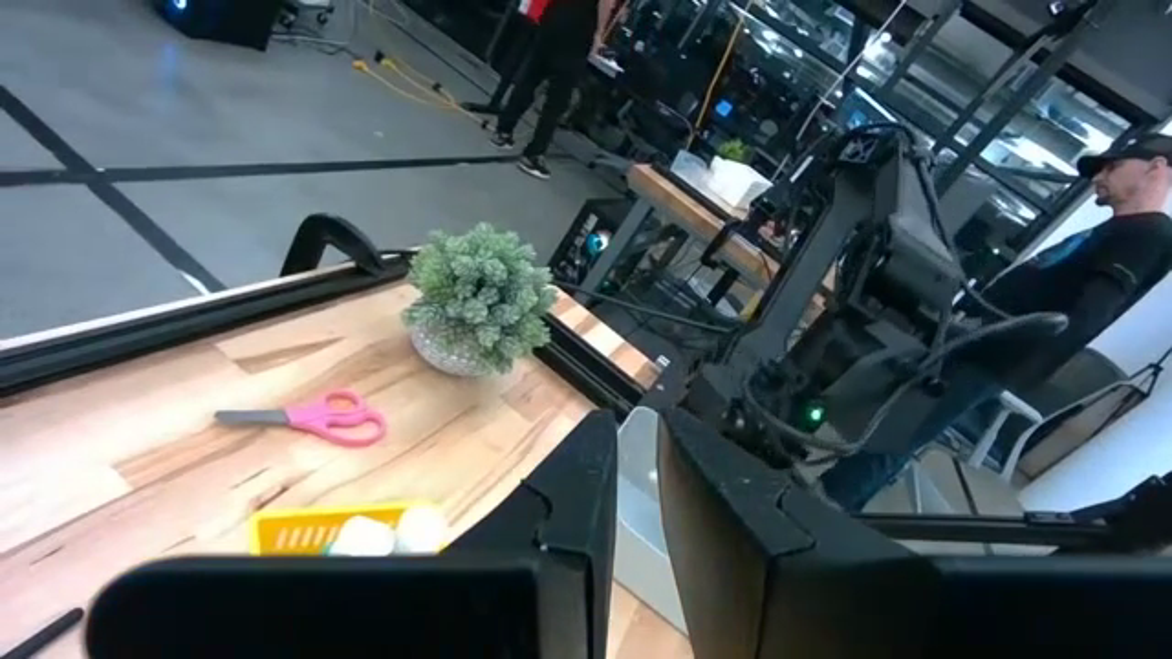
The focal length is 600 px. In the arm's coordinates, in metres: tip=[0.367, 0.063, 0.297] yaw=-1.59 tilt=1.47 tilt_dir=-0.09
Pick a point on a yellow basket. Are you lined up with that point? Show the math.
Yellow basket: pixel (286, 531)
Where the gripper would land if lowered vertically: below the picture
Gap right in the picture: about -0.063 m
Gap up in the picture: about 0.155 m
Picture right, in the arm's axes = (cos(yaw), sin(yaw)) = (cos(-1.59), sin(-1.59)) = (-0.019, -1.000)
Picture up, in the arm's axes = (-sin(yaw), cos(yaw)) = (1.000, -0.019)
Move = gap right * picture right + gap up * picture up = -0.063 * (-0.019, -1.000) + 0.155 * (1.000, -0.019) = (0.156, 0.060) m
New position = tip + move = (0.367, 0.063) + (0.156, 0.060) = (0.523, 0.123) m
Length of the move = sqrt(0.156^2 + 0.060^2) = 0.167 m
Lined up (within 0.02 m)? 0.167 >= 0.02, so no
